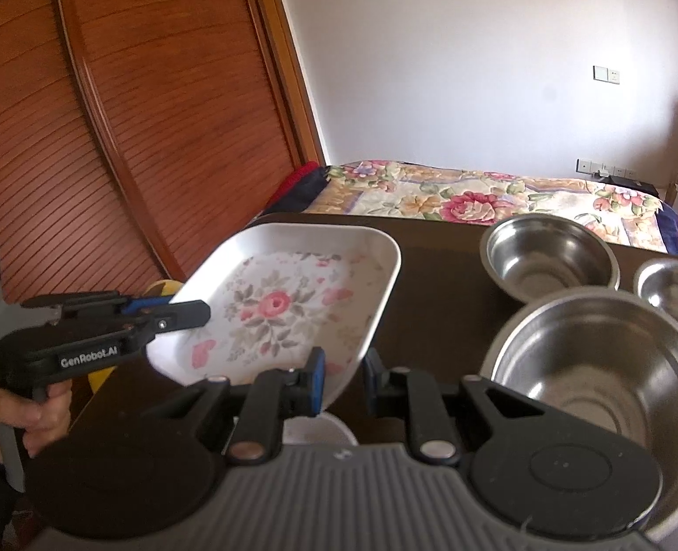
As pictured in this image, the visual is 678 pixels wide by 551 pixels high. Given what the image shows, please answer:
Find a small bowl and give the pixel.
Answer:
(669,285)

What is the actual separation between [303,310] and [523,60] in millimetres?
1859

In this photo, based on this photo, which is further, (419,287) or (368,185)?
(368,185)

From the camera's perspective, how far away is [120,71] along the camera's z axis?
0.55m

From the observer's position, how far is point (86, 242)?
2.013 feet

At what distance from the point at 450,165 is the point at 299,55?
1.25 metres

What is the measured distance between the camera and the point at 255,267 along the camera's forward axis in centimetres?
19.9

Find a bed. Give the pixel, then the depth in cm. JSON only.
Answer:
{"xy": [474, 197], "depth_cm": 102.3}

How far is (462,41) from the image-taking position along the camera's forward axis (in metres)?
1.32

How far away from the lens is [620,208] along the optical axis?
0.78 m

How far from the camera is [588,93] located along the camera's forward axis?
112.5 cm

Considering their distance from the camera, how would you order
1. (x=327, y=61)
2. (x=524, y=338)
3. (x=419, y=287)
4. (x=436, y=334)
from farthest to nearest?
(x=327, y=61) > (x=419, y=287) > (x=436, y=334) > (x=524, y=338)

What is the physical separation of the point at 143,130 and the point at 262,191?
1.650 feet

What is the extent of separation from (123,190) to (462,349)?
0.81 m

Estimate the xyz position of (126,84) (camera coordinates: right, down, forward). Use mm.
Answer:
(-546, -488, 583)

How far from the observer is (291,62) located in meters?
1.73

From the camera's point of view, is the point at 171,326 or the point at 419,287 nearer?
the point at 171,326

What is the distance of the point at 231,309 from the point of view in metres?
0.18

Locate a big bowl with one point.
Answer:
(583, 355)

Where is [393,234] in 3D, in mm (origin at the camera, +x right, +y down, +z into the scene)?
(59, -44, 349)
